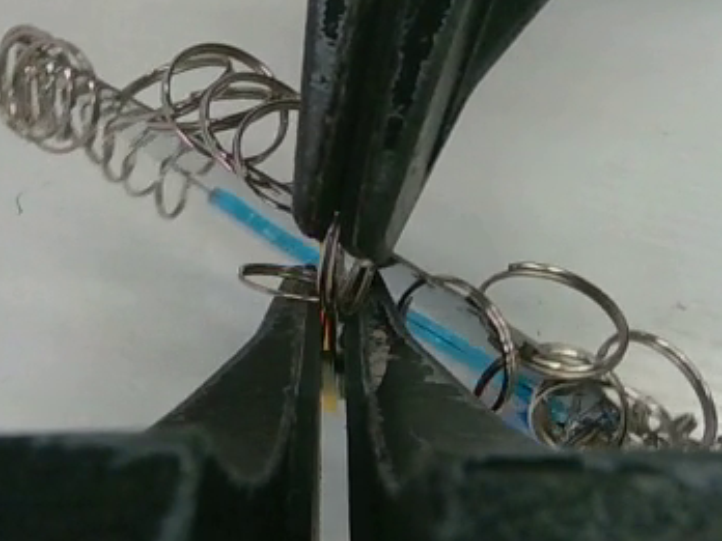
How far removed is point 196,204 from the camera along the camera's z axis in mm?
297

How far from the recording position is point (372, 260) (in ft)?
0.341

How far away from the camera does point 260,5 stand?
1.064 ft

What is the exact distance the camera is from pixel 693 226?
267mm

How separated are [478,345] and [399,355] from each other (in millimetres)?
165

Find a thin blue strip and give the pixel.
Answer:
(258,222)

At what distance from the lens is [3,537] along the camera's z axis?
3.2 centimetres

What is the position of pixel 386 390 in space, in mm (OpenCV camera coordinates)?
(3, 13, 91)

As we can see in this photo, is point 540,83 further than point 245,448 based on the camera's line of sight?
Yes

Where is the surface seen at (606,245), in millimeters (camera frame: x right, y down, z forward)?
(81, -9, 269)

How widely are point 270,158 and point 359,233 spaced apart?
0.205 m

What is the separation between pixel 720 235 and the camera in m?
0.264

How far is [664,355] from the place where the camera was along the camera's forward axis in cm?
25.5

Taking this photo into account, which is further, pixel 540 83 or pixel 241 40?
pixel 241 40

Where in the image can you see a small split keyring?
(341, 270)

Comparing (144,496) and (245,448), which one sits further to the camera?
(245,448)

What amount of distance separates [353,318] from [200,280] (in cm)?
17.9

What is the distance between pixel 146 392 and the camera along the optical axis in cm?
27.6

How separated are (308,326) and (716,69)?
232mm
